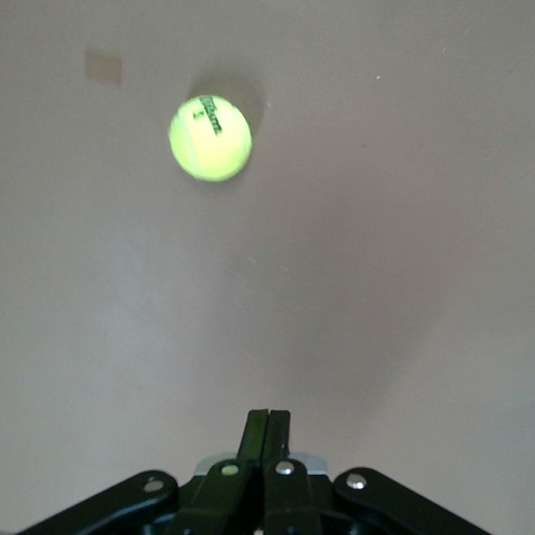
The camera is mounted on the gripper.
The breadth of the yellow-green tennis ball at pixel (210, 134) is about 67 mm.
